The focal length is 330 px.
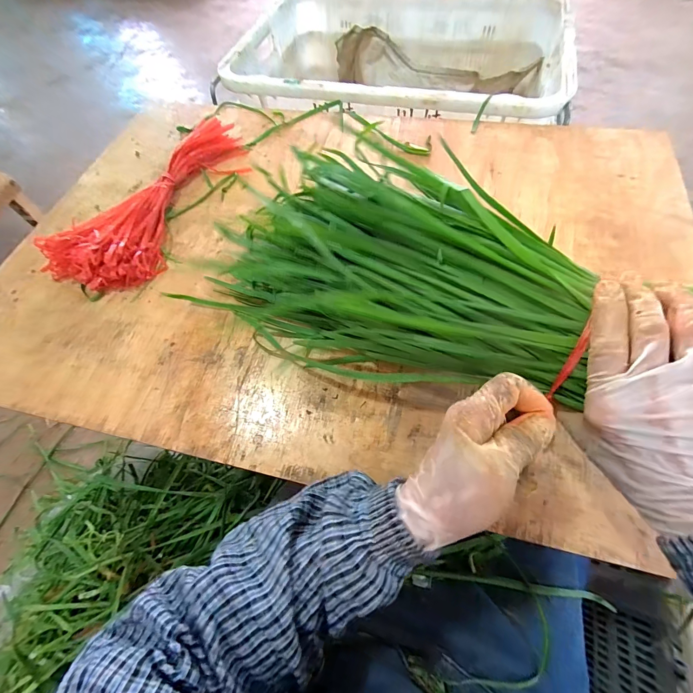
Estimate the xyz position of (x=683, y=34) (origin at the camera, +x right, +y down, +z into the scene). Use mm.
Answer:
(1553, -1435, 1502)

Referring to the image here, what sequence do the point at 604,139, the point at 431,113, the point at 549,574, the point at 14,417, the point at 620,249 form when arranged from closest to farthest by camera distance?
1. the point at 549,574
2. the point at 620,249
3. the point at 604,139
4. the point at 431,113
5. the point at 14,417

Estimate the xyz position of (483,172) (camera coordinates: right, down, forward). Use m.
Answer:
(0.204, -0.260, 0.488)

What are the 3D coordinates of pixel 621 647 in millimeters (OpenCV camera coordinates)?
(399, 436, 473)

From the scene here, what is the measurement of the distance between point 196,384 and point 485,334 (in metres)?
0.300

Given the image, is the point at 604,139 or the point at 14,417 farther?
the point at 14,417

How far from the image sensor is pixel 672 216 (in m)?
0.431

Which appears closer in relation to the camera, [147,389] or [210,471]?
[147,389]

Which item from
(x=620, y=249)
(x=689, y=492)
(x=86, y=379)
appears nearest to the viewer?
(x=689, y=492)

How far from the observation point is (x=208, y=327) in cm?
39.6

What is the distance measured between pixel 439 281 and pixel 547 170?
372mm

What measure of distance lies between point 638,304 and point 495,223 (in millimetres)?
112

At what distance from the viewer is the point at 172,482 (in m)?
0.550

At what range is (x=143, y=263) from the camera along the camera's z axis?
0.424m

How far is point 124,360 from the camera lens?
37.8cm

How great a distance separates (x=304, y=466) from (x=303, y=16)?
1098 mm

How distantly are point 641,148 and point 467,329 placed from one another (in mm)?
501

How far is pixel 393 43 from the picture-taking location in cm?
80.5

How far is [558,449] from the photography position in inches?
12.16

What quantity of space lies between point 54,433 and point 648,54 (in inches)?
108.61

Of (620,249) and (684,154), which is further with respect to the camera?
(684,154)

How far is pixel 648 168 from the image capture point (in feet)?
1.531

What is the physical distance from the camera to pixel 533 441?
0.190 meters
